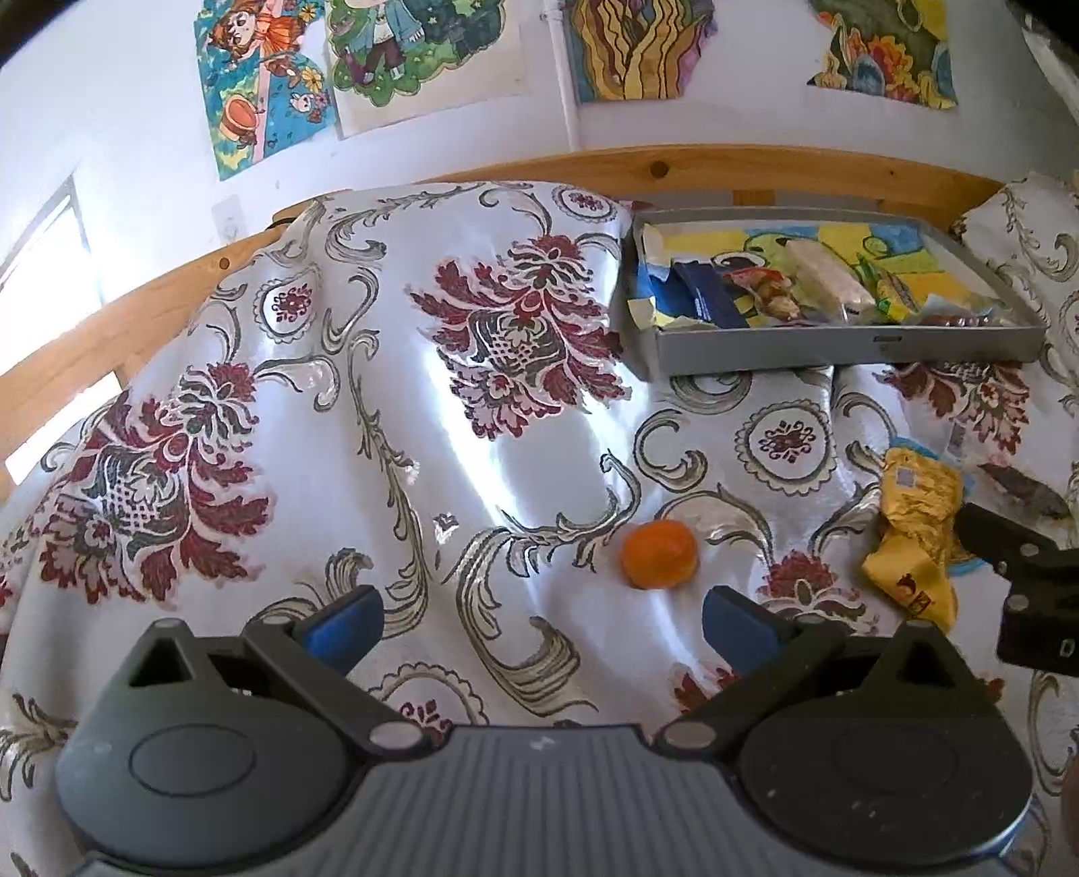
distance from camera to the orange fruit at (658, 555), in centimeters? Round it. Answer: 24
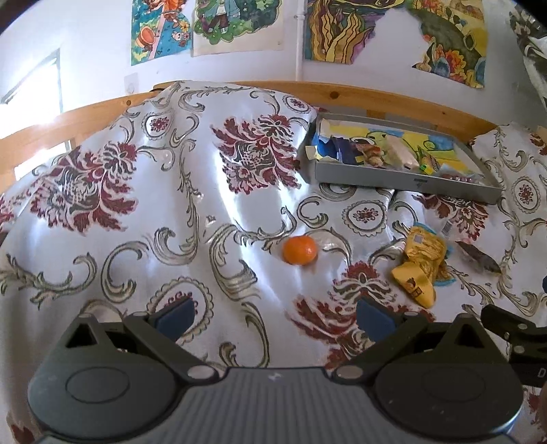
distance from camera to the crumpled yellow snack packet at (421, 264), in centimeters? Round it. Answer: 27
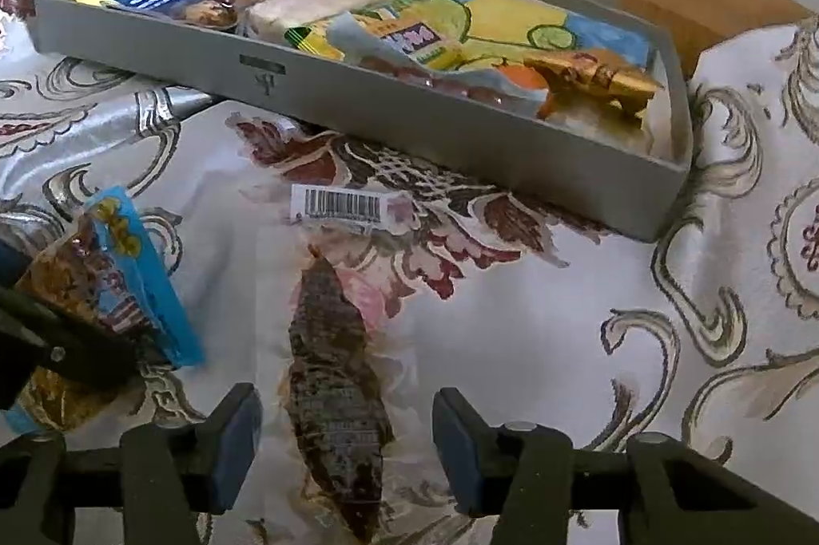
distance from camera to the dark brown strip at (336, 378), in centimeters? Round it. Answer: 15
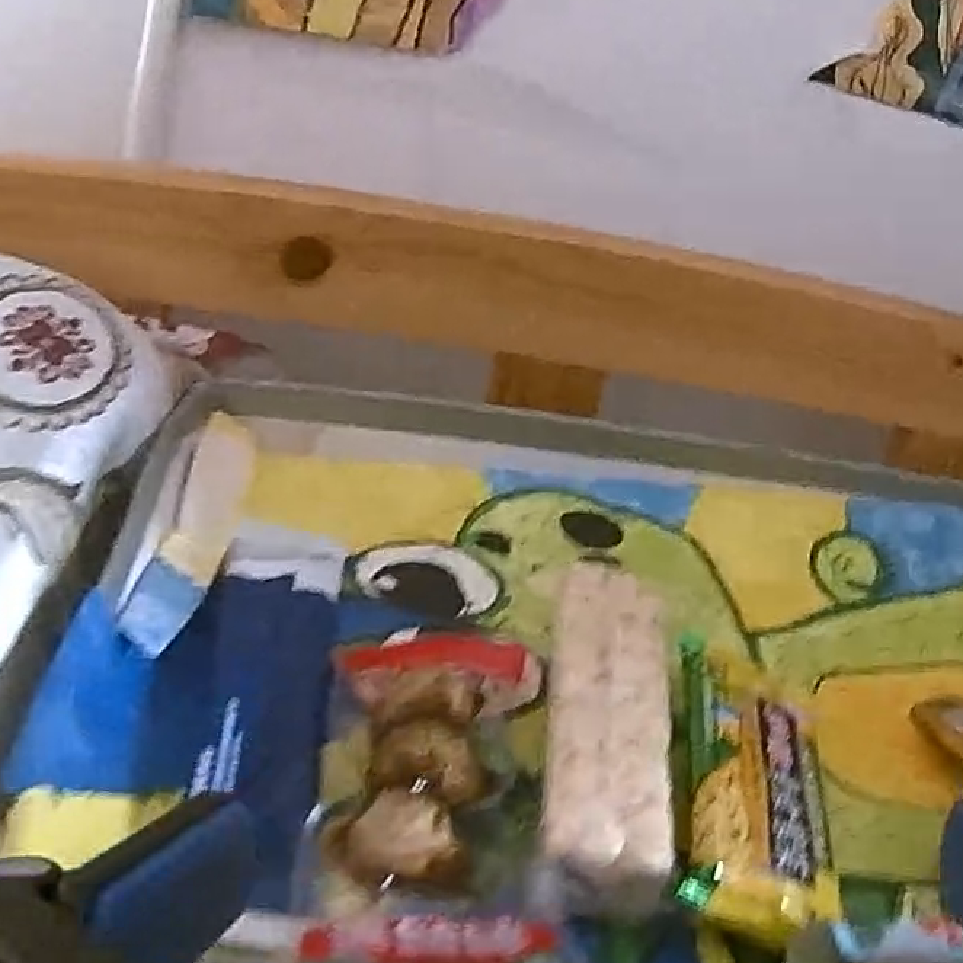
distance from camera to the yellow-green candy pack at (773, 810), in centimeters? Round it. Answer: 30
